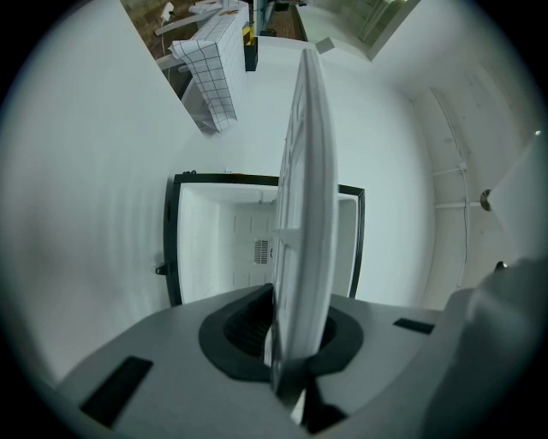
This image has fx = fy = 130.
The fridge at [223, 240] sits 0.318 metres from the camera.
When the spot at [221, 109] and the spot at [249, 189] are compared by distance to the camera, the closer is the spot at [249, 189].
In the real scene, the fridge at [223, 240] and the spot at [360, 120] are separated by 1.541 metres, point to point.
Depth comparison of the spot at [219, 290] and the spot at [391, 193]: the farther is the spot at [391, 193].
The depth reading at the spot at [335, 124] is 0.899 metres.
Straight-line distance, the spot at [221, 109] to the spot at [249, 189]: 0.754 metres.
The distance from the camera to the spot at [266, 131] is 0.799 metres.
